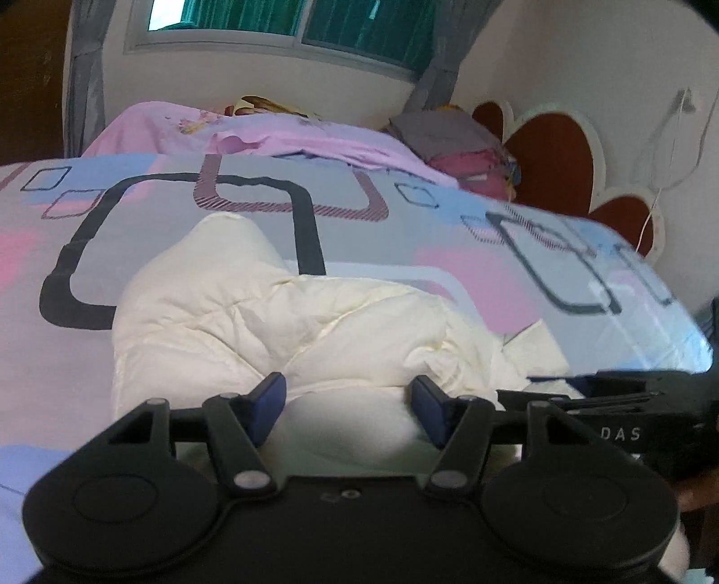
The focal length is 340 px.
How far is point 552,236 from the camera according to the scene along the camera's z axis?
56.1cm

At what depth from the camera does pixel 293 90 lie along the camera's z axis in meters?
1.40

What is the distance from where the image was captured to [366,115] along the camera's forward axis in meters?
1.61

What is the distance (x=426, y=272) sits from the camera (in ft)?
1.06

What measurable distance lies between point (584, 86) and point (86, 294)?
6.177 ft

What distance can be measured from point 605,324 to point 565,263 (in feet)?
0.52

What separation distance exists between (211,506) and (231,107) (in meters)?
1.48

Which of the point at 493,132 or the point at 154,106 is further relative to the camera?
the point at 493,132

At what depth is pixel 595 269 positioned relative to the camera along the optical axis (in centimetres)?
52.4

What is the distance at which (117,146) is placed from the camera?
0.64 m

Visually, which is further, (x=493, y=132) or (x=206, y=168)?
(x=493, y=132)

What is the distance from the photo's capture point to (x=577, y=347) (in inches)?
11.57

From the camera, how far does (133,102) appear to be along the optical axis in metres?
1.11

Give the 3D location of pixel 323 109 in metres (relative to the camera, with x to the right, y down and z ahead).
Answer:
(-0.152, -1.004, 1.511)

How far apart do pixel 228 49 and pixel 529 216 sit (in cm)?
148.5

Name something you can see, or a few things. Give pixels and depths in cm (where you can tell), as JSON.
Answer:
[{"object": "patterned bedspread", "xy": [135, 225], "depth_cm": 25.8}, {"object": "heart-shaped headboard", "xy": [552, 157], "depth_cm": 125.7}, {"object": "cream puffy jacket", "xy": [251, 323], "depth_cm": 15.4}, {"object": "window", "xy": [278, 23]}, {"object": "pink blanket", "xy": [278, 139], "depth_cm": 55.9}]

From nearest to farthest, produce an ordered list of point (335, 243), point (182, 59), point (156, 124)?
1. point (335, 243)
2. point (156, 124)
3. point (182, 59)

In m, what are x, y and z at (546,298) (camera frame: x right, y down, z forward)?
(0.236, -0.007, 0.360)
